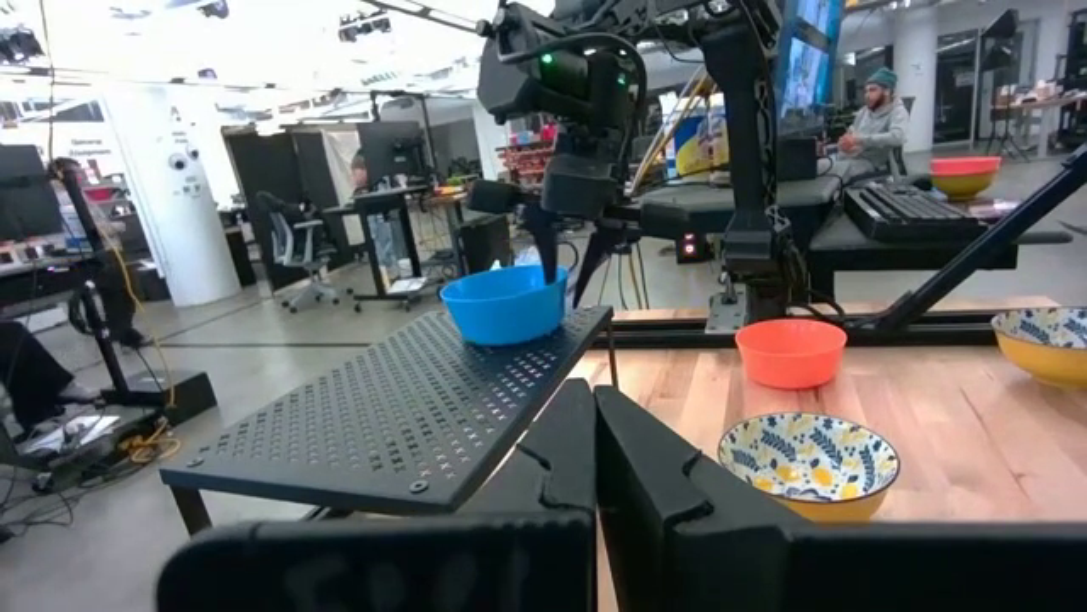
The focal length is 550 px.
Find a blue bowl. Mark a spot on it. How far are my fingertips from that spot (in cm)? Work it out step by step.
Where the fingertips would meet: at (600, 406), depth: about 11.0 cm
Blue bowl: at (506, 308), depth: about 45.9 cm
Ahead = object depth - fingertip depth = 45.9 - 11.0 = 34.9 cm
Right of the fingertips: about -4.5 cm
Down from the fingertips: about -2.0 cm
Distance = sqrt(ahead^2 + right^2 + down^2) = sqrt(34.9^2 + (-4.5)^2 + (-2.0)^2) = 35.2 cm
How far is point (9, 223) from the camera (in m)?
2.57
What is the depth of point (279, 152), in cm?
404.0
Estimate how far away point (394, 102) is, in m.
4.45
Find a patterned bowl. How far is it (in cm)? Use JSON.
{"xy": [809, 458], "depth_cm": 39.8}
